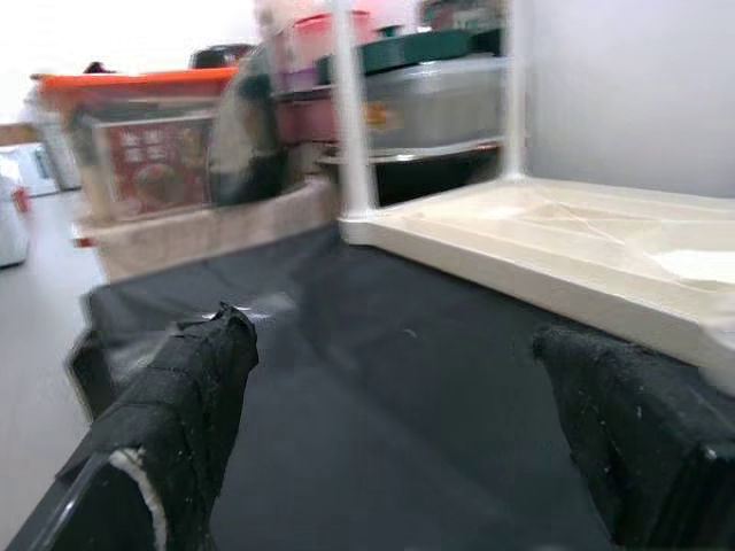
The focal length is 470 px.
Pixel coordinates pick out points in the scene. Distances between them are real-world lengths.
<question>How far would I have to move to get from the spot at column 109, row 204 to the spot at column 361, row 240 in a straight line?</question>
<answer>Somewhere around 23.2 in.</answer>
<question>How far would I have to move to get from the spot at column 194, row 487 to the spot at column 445, row 43 in a straight line?</question>
<answer>Somewhere around 37.5 in.</answer>
<question>How far would I have to move to get from the spot at column 509, row 300 to the spot at column 587, row 263 in a straight line?</question>
<answer>Somewhere around 3.3 in.</answer>
<question>Depth reading at the spot at column 226, row 214?</question>
<answer>Roughly 40.1 in from the viewpoint.</answer>
<question>Which is at less depth: the spot at column 194, row 487 or the spot at column 445, row 43?</question>
<answer>The spot at column 194, row 487 is nearer.</answer>
<question>Can you tell how far the spot at column 109, row 204 is from the camera?</question>
<answer>That's 37.5 in.</answer>
<question>For this image, determine the depth of the spot at column 509, row 300.</question>
<answer>About 18.5 in.</answer>
<question>From where the camera sits, does the spot at column 361, row 240 lie nearer than the spot at column 587, row 263?</question>
<answer>No.</answer>
